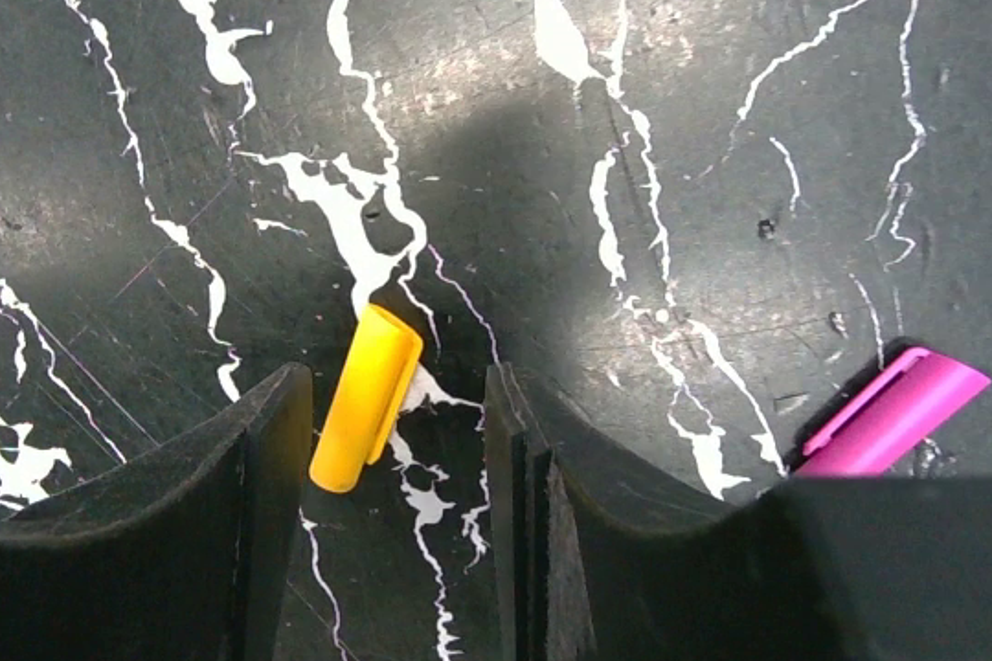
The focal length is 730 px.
Input: Would a gripper starting at the left edge of the image have more or less risk of hitting the pink cap located at column 895, row 415 than one at the right edge? Answer in JSON.
Output: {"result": "less"}
Input: If this camera image were flipped horizontally twice, which side of the yellow cap located at column 366, row 395 would the pink cap located at column 895, row 415 be on: left or right? Answer in JSON.
Output: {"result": "right"}
